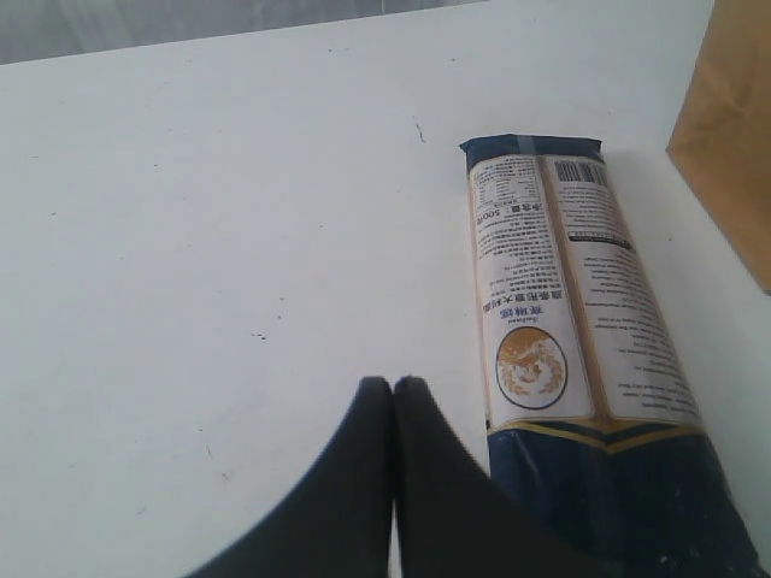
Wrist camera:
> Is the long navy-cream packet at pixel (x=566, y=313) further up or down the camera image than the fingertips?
The long navy-cream packet at pixel (x=566, y=313) is further up in the camera image.
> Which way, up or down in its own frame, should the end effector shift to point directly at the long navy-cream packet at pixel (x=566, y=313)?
It's down.
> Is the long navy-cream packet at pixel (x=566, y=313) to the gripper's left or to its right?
I'd say right.
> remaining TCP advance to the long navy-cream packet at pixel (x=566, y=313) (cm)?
About 14.2 centimeters.
